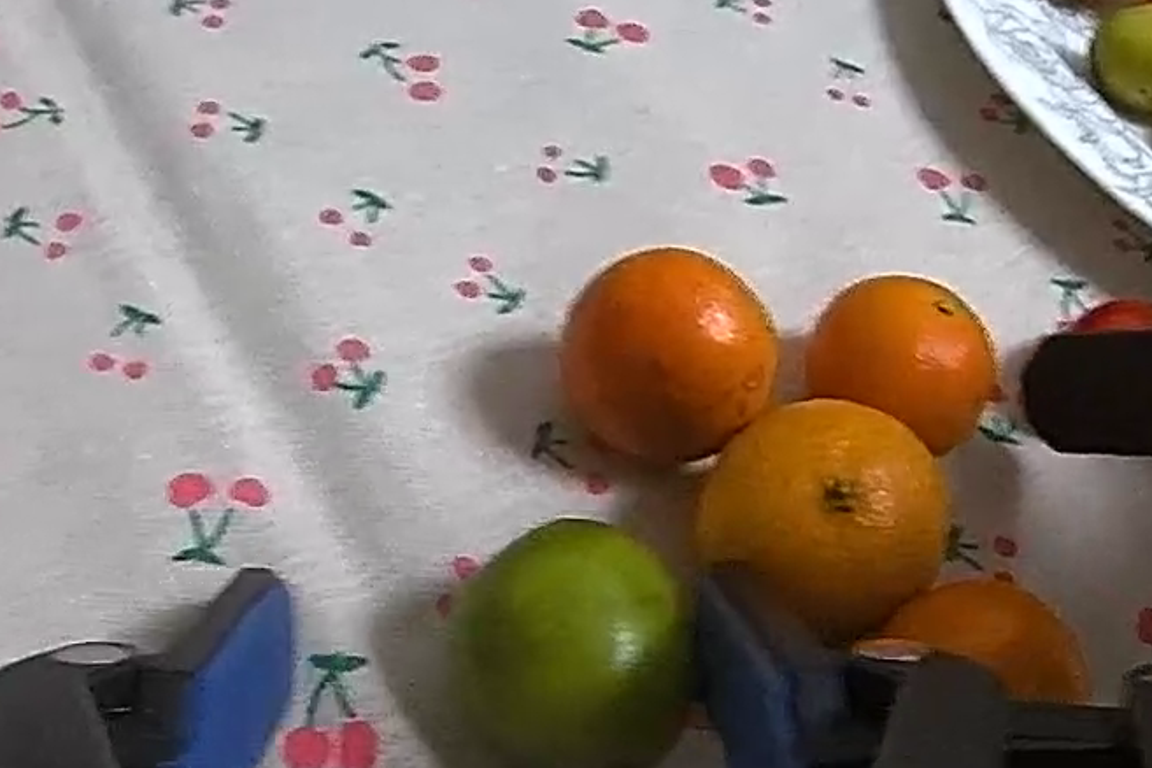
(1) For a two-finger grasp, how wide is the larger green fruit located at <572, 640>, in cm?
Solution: 3.0
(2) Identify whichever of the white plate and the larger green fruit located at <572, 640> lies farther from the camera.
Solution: white plate
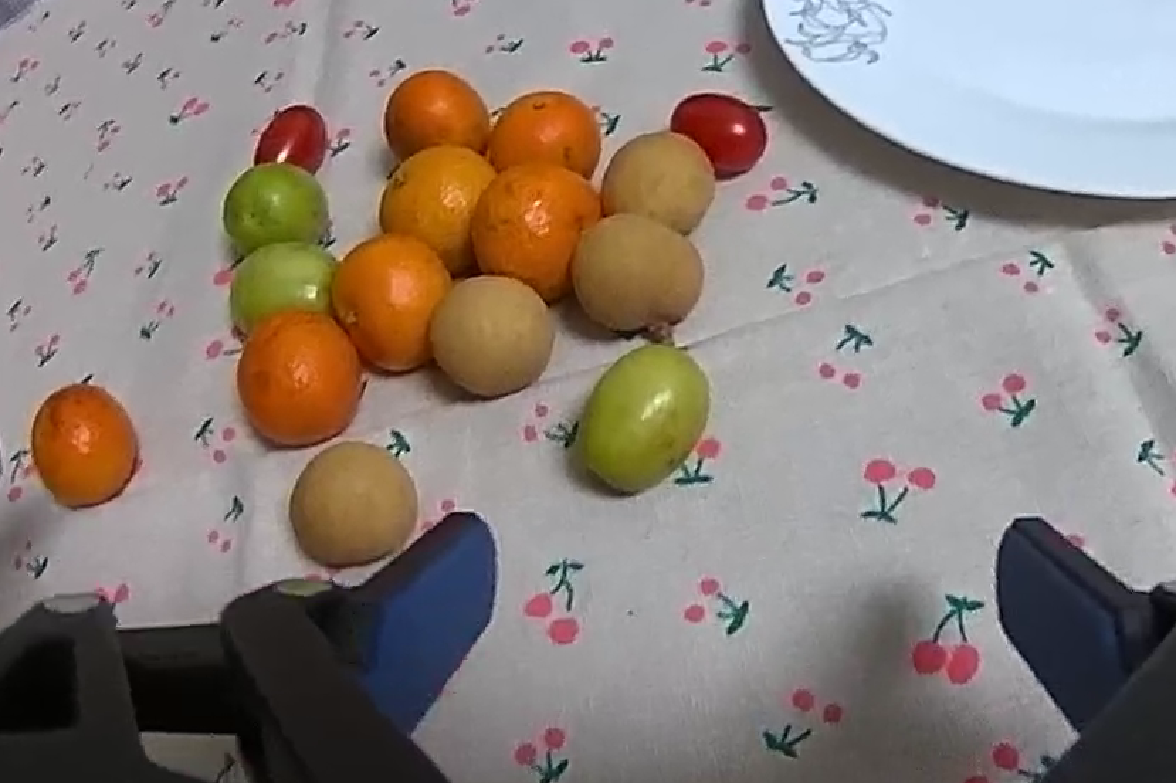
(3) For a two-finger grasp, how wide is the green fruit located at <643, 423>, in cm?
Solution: 3.1
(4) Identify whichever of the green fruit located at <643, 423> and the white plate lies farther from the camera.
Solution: white plate
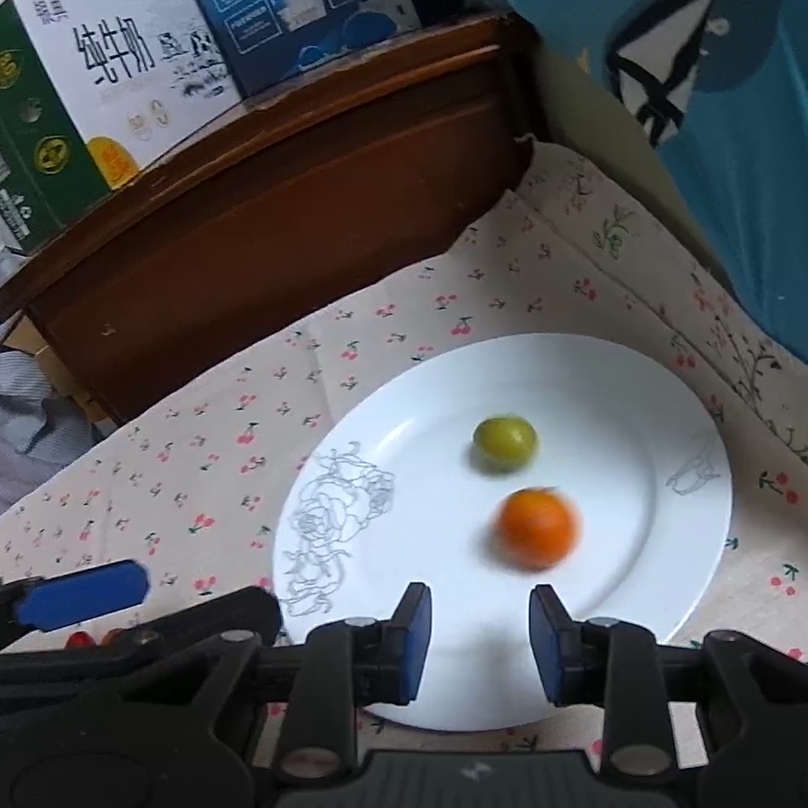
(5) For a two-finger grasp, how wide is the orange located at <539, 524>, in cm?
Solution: 3.0
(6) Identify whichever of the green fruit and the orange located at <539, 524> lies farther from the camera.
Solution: green fruit
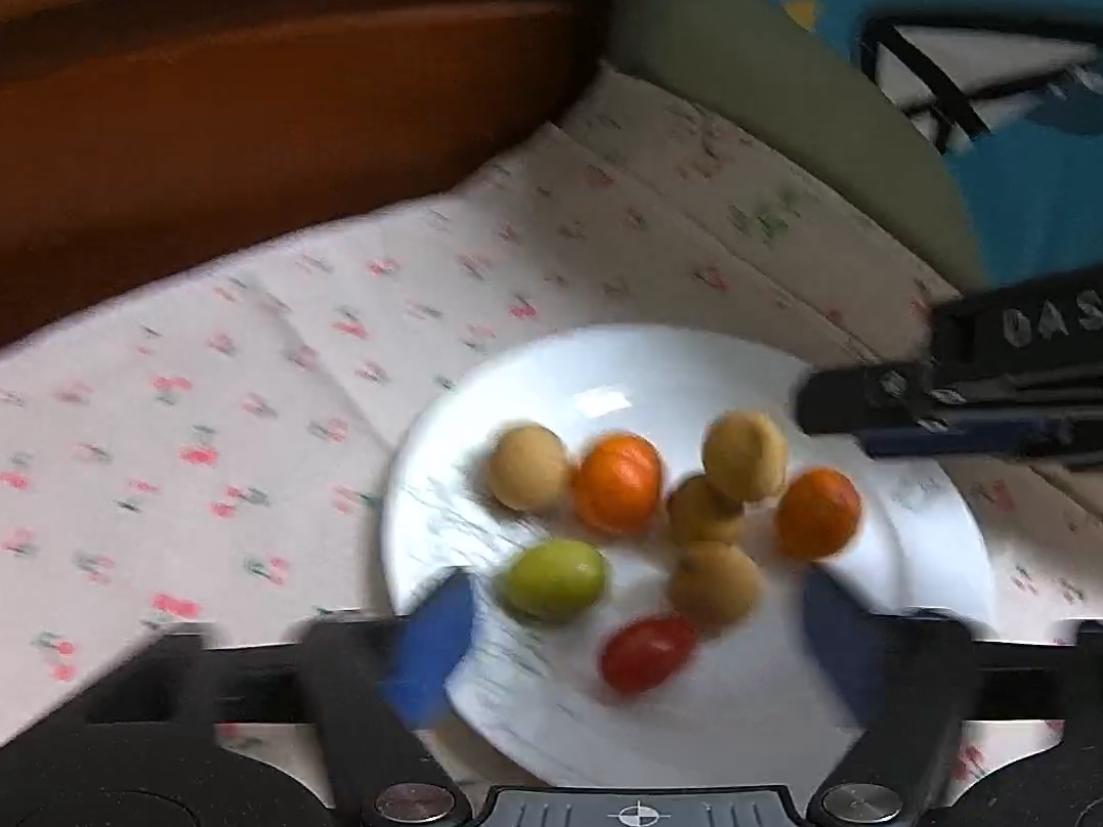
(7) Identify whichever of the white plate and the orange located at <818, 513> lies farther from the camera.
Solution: orange
